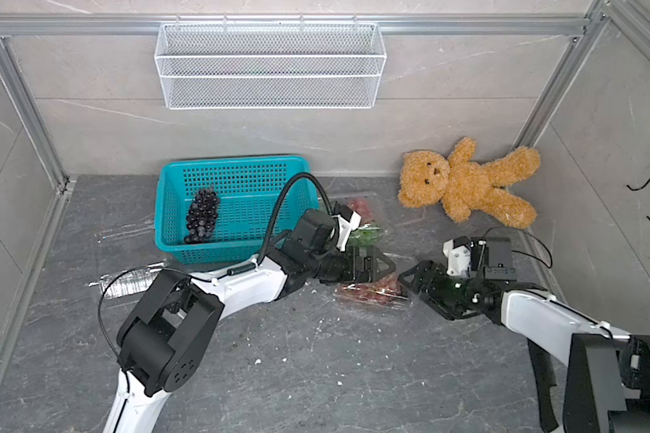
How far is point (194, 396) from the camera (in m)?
0.877
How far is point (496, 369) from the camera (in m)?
0.911
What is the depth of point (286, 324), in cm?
97.0
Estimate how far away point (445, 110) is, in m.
1.106
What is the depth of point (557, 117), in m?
1.085
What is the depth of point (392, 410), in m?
0.863
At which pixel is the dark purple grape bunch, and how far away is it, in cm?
(201, 216), 110.7 cm
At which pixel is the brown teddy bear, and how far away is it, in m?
(458, 180), 1.127 m
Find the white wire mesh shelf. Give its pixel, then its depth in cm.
(198, 72), 90.0 cm
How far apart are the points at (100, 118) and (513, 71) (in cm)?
95.1
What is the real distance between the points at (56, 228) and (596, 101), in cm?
123.7
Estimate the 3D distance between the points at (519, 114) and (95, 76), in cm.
98.9
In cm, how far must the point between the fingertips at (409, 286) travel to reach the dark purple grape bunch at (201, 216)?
49.1
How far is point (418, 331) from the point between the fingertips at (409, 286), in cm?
9.7
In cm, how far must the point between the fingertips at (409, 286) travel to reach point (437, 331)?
11.3
